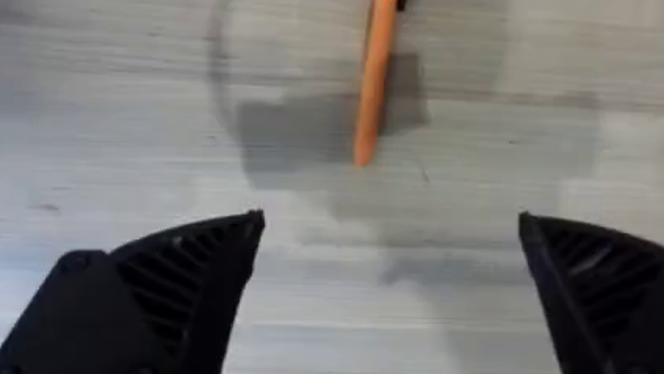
Give me the depth of the point at x=133, y=0.
[a] 28.1 cm
[b] 19.6 cm
[c] 13.6 cm
-> a
Which has more distance from the camera: the point at x=267, y=298 or the point at x=215, y=19?
[a] the point at x=215, y=19
[b] the point at x=267, y=298
-> b
What's the spatial distance between the point at x=133, y=0 and the point at x=215, y=19?
[a] 10.7 cm
[b] 3.8 cm
[c] 7.6 cm
[d] 5.4 cm
-> b
Please tell me the depth of the point at x=608, y=147 as seen from the camera.
[a] 14.9 cm
[b] 30.7 cm
[c] 3.5 cm
[d] 7.2 cm
-> b
How far does the point at x=403, y=133 lie from the point of view of this shot?
[a] 55.5 cm
[b] 30.4 cm
[c] 16.7 cm
-> b
What's the distance from my viewpoint to the point at x=282, y=237?
[a] 54.4 cm
[b] 32.8 cm
-> b
